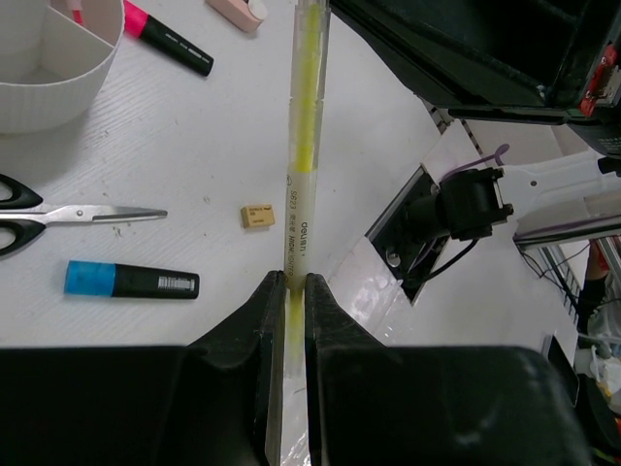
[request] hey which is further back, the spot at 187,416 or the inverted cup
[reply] not in this picture
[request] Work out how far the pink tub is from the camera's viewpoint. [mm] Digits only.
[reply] not in the image
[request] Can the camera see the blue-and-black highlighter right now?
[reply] yes
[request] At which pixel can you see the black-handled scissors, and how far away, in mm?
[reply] 82,212, 306 mm
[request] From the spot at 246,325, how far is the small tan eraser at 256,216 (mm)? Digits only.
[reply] 316
